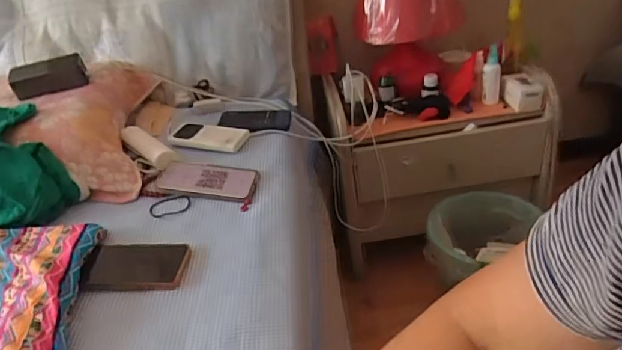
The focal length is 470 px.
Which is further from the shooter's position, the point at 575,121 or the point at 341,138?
the point at 575,121

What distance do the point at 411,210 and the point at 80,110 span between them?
0.76m

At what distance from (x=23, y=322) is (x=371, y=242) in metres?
0.87

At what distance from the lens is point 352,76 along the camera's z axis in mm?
1150

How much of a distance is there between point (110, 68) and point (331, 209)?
56.1 cm

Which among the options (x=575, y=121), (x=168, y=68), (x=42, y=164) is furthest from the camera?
(x=575, y=121)

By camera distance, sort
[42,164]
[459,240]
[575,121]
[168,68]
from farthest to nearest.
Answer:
[575,121], [459,240], [168,68], [42,164]

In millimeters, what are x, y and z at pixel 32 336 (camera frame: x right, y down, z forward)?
(-311, 180, 529)

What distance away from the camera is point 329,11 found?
132.5 centimetres

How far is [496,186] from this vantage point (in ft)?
3.75

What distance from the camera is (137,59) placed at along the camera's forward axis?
3.575 feet

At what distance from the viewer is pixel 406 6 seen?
106.9 cm

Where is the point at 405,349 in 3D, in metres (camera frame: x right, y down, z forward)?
(0.078, 0.143, 0.389)

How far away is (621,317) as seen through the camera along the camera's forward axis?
0.28m

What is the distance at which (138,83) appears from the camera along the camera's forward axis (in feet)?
3.41

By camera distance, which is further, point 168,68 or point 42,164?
point 168,68

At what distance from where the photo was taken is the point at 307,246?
76.8cm

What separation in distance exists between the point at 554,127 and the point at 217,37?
79.2 centimetres

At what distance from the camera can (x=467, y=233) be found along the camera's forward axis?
1123mm

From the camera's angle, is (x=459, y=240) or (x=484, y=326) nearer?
(x=484, y=326)

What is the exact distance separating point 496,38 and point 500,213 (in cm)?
65.5

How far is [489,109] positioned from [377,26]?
32.2cm

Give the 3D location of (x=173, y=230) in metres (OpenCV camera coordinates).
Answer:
(-0.207, 0.083, 0.712)
